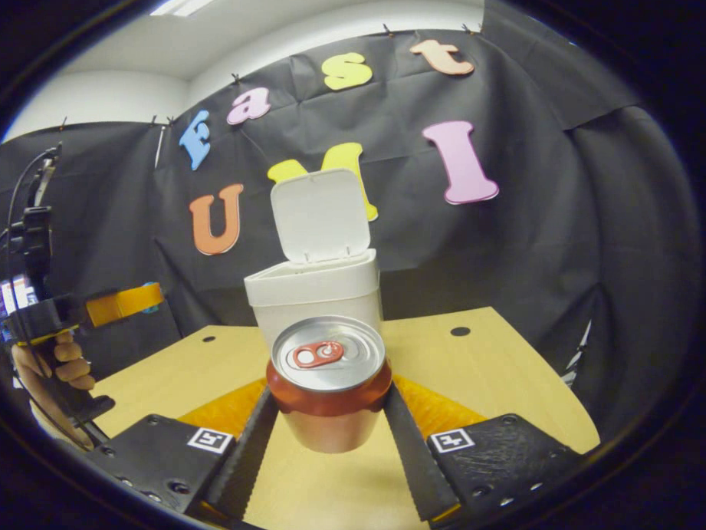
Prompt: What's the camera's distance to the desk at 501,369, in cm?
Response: 38.3 cm

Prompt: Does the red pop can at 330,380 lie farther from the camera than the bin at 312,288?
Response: No

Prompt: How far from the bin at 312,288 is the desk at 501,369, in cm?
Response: 41.1 cm

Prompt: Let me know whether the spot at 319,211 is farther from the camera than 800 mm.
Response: No

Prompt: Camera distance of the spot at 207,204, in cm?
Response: 88.7 cm

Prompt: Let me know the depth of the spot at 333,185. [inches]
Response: 18.2 in

